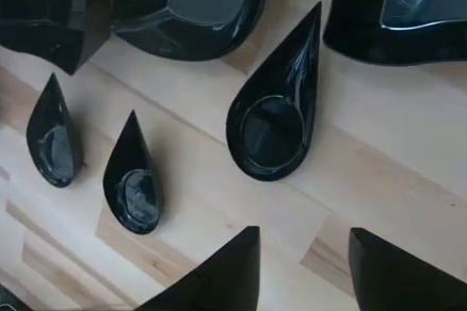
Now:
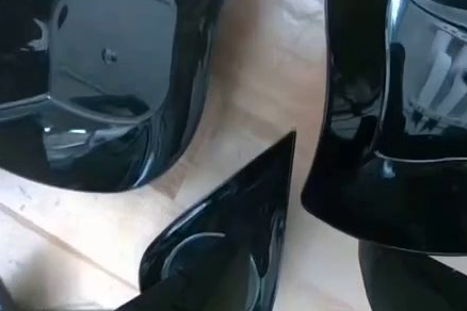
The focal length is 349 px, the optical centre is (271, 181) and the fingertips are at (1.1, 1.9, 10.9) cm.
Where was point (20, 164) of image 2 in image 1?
[158, 49]
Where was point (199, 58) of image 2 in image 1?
out of view
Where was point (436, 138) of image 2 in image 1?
[412, 11]
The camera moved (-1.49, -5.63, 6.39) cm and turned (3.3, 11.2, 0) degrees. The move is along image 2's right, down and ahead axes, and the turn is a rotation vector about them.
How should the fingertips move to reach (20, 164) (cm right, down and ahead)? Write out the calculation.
In image 1: (158, 49)
Lens distortion: small
With the camera's turn undone = (158, 49) rotated by (-3.3, -11.2, 0) degrees = (80, 61)
Parallax in y = 61 - 164 = -103 px
Pixels from centre = 61 - 181 = -120 px
Depth = (focal length × move down - pixels from centre × move ahead) / parallax = (349 × (-5.63) - (-120) × 6.39) / (-103) = (-1964.87 - (-766.8)) / (-103) = -1198.07 / (-103) = 11.6 cm
Right of the camera ≈ -8.5 cm
Down from the camera ≈ -0.6 cm
Offset = (right, down, depth) - fingertips = (-8.5, -0.6, 11.6) - (1.1, 1.9, 10.9) = (-9.6, -2.5, 0.7) cm
Would closing now pinch that exact spot? no
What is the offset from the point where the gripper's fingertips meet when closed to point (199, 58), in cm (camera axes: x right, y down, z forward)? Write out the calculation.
In image 1: out of view, so can't triangulate
Estimated depth ≈ 11.1 cm
Right of the camera = (x - centre x) × depth / focal length = (199 - 271) × 11.1 / 349 = -2.3 cm
Down from the camera = (y - centre y) × depth / focal length = (58 - 181) × 11.1 / 349 = -3.9 cm
Offset = (right, down, depth) - fingertips = (-2.3, -3.9, 11.1) - (1.1, 1.9, 10.9) = (-3.4, -5.8, 0.2) cm
Would closing now pinch that exact spot? no
